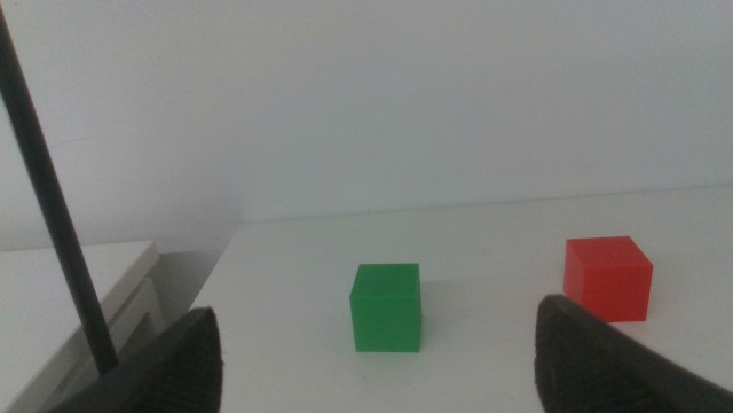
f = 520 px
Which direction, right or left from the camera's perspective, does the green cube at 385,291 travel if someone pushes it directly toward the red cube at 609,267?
Right

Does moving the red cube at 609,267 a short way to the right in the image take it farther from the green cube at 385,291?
Yes

